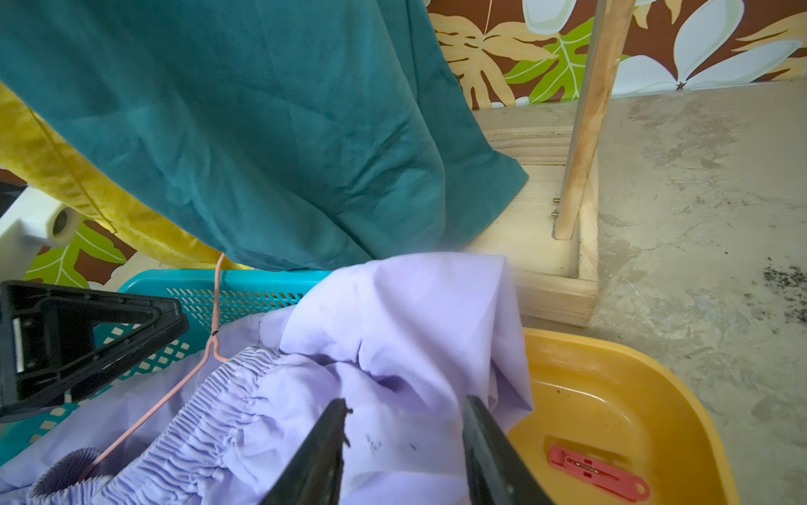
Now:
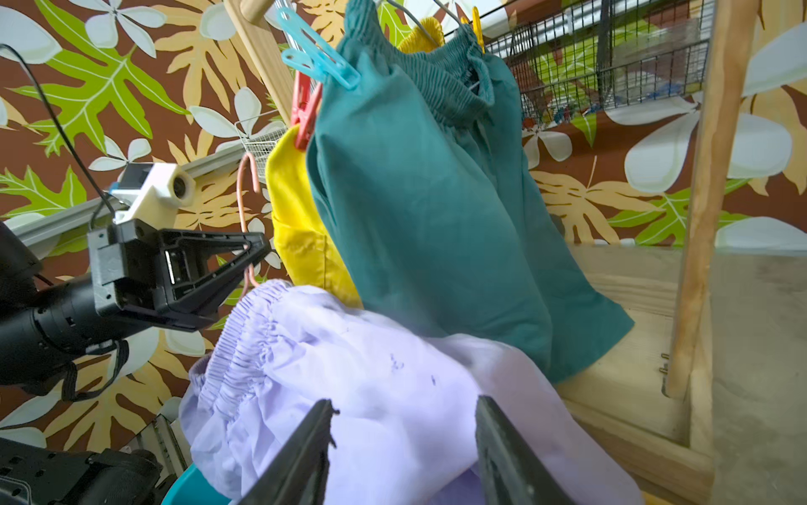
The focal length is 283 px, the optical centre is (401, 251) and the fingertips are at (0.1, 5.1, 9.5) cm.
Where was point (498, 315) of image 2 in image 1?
[372, 159]
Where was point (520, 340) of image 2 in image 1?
[405, 195]
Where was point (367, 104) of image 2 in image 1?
out of view
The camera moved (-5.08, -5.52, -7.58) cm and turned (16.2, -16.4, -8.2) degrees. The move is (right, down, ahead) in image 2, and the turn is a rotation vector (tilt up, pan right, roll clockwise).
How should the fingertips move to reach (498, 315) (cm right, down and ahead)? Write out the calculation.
Match in image 1: (372, 159)
Lens distortion: small, but non-square pixels can throw off triangulation
Depth by eye ≈ 25.8 cm
Right of the camera ≈ 8.8 cm
Down from the camera ≈ 5.4 cm
From the fingertips = (right, down, depth) − fingertips = (8.8, 5.4, 25.8) − (0.1, 5.1, 9.5) = (8.7, 0.3, 16.3) cm
Would the fingertips close on that exact spot? no
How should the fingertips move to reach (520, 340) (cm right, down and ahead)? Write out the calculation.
Match in image 1: (405, 195)
Lens distortion: small, but non-square pixels can throw off triangulation
Depth by eye ≈ 27.8 cm
Right of the camera ≈ 11.7 cm
Down from the camera ≈ 8.1 cm
From the fingertips = (right, down, depth) − fingertips = (11.7, 8.1, 27.8) − (0.1, 5.1, 9.5) = (11.6, 3.0, 18.3) cm
Would the fingertips close on that exact spot? no
